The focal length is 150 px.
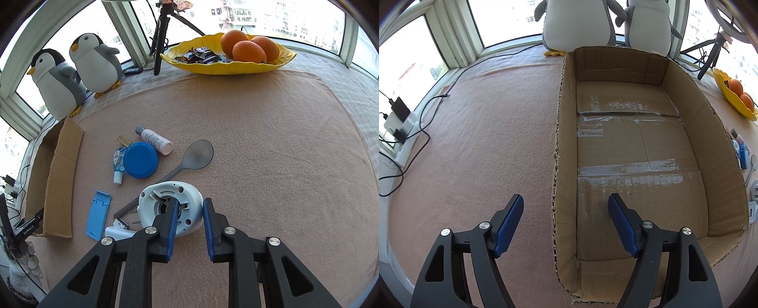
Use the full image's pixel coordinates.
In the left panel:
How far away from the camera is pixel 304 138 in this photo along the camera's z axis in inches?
6.48

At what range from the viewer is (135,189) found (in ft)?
0.617

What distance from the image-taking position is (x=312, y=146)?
6.15 inches

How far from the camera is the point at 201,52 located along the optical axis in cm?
25.4

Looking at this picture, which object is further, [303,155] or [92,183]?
[92,183]

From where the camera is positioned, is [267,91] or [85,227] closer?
[85,227]

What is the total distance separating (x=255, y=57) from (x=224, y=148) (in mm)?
201

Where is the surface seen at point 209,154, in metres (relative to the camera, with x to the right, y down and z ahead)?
(0.024, -0.013, 0.179)

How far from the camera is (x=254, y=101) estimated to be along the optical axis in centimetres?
21.0

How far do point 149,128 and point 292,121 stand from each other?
0.231 meters

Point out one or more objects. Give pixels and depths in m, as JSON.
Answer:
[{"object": "white round housing", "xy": [192, 201], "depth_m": 0.111}]

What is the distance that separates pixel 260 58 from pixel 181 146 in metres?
0.228

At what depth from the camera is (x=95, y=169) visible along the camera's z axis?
22.2 centimetres

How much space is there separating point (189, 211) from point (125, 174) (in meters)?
0.135

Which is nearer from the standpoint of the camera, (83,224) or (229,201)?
(229,201)

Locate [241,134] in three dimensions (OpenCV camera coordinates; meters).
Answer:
(0.070, -0.040, 0.189)

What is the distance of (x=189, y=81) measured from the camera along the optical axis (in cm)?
26.5

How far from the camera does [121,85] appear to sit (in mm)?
341
